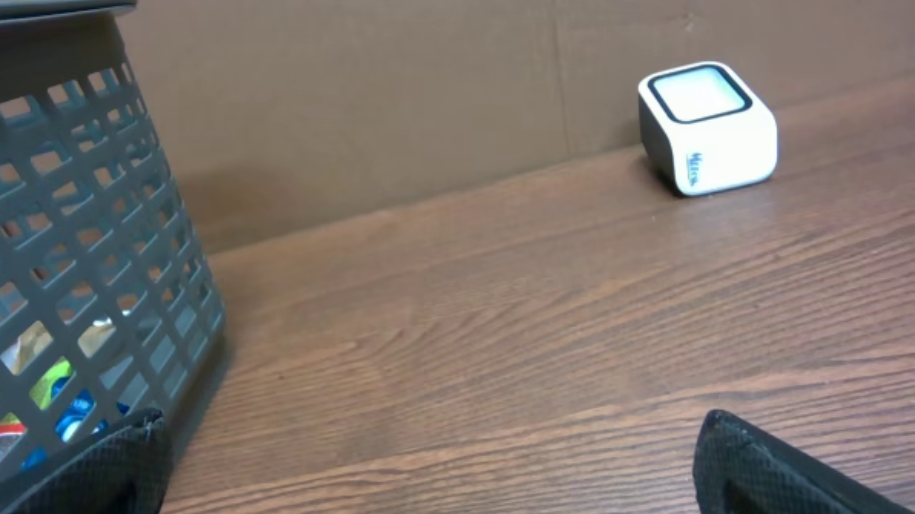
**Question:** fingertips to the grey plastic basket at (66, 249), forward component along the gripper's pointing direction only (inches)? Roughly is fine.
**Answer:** The grey plastic basket at (66, 249) is 7 inches ahead.

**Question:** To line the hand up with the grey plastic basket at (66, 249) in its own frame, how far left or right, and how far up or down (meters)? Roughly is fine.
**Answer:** The sideways and vertical offset from the gripper's axis to the grey plastic basket at (66, 249) is 0.19 meters left and 0.04 meters down.

